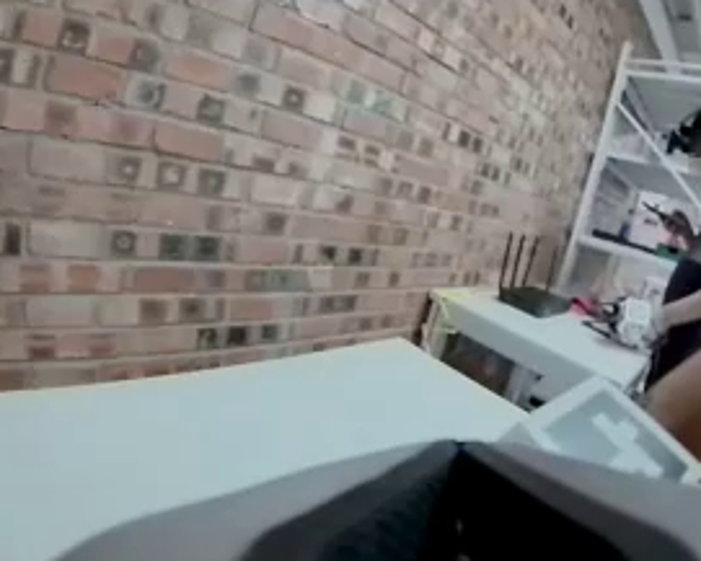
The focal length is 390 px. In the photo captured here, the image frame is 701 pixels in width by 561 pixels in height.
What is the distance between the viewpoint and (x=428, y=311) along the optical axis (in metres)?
1.181

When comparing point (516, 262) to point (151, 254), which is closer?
point (151, 254)

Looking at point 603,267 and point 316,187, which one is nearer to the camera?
point 316,187

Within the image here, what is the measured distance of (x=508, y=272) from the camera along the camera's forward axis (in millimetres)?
1407

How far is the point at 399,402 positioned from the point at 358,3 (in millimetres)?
760

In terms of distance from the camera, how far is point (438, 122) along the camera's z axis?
3.086 ft

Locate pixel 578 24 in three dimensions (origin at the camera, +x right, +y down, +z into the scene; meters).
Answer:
(0.825, -0.979, 1.127)

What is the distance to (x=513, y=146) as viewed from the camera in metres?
1.154

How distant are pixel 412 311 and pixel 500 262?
449mm

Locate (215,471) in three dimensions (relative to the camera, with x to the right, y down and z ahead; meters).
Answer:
(-0.130, 0.179, 0.354)

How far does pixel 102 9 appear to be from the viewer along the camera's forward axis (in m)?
0.479

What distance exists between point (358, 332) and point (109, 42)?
822mm

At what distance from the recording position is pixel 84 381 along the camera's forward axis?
66.1 centimetres

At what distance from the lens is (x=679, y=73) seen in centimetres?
117.9

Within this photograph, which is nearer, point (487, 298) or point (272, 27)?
point (272, 27)

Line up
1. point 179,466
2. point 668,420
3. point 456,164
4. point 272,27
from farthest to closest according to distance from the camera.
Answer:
1. point 456,164
2. point 272,27
3. point 179,466
4. point 668,420

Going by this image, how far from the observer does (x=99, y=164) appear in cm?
56.8

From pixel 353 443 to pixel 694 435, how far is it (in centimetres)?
36.1

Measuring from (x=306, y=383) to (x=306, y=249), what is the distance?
0.373m

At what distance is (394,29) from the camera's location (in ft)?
2.513

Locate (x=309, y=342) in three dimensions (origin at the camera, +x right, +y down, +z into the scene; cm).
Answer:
(-10.1, 15.0, 95.4)

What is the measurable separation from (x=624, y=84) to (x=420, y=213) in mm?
1311

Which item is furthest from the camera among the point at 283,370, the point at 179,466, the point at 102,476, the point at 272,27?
the point at 272,27
